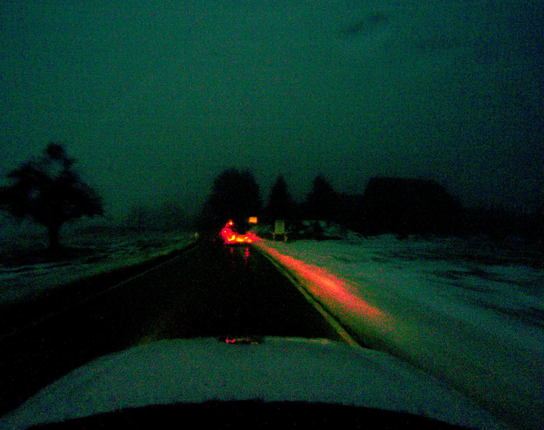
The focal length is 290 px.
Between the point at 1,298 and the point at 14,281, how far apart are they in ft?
11.8

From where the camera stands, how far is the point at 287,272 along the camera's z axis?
966 cm

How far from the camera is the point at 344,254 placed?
57.6ft

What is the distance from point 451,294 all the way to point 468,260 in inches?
329

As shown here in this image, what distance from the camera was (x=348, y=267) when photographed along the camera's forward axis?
36.5ft

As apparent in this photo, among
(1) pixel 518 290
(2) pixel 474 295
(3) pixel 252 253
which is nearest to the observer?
(2) pixel 474 295

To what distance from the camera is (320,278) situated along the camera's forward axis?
7.88m

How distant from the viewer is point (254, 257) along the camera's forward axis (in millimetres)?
34414

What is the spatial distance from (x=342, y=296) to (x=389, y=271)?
15.1 feet

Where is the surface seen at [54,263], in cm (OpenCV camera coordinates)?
(-1023, 226, 1231)

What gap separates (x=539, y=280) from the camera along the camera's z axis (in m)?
8.49

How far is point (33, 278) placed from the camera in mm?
8342

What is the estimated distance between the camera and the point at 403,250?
20210 millimetres

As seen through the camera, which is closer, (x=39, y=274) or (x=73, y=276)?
(x=73, y=276)

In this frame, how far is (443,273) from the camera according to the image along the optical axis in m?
9.40

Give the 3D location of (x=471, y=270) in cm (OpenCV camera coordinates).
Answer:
(638, 180, 1009)

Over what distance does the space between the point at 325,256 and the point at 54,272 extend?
40.0 feet

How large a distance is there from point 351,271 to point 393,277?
1.24m

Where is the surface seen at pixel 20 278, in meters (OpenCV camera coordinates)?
(-8.33, 2.08, 8.51)

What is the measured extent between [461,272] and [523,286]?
1.88m

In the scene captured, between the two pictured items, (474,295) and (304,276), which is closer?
(474,295)

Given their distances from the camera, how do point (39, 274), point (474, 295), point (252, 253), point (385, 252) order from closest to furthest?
point (474, 295), point (39, 274), point (385, 252), point (252, 253)

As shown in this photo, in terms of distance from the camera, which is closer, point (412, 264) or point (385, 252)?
point (412, 264)
